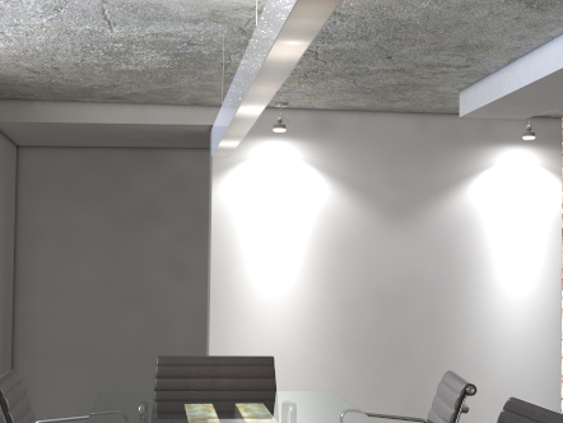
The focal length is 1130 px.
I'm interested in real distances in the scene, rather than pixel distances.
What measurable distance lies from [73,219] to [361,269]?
2286mm

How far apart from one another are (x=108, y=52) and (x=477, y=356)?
10.1 feet

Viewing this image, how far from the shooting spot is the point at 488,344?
6887mm

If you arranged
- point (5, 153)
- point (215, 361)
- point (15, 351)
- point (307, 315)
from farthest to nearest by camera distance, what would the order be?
point (15, 351) > point (5, 153) > point (307, 315) > point (215, 361)

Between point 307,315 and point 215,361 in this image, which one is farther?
point 307,315

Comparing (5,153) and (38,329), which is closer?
(5,153)

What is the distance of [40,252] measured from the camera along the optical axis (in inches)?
313

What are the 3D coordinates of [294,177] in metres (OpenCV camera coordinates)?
(0.08, -0.20, 6.80)

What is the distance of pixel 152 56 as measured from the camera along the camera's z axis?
5196mm

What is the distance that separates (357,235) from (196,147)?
1.73m

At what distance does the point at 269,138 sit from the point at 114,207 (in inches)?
67.1

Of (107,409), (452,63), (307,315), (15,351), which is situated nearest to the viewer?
(107,409)

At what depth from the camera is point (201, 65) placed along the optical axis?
541 centimetres

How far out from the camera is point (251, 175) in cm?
677

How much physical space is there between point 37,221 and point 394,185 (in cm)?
264

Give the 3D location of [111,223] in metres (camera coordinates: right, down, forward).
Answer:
(-1.20, 0.09, 8.02)

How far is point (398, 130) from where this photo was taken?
6.89 metres

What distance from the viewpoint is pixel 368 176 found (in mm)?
6851

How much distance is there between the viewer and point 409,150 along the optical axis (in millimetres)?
6887

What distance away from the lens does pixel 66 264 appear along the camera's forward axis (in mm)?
7969

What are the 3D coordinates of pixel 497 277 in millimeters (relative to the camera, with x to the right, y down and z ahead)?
(1332, 404, 6912)

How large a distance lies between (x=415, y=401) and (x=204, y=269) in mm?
1999

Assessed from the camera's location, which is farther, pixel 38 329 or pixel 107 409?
pixel 38 329
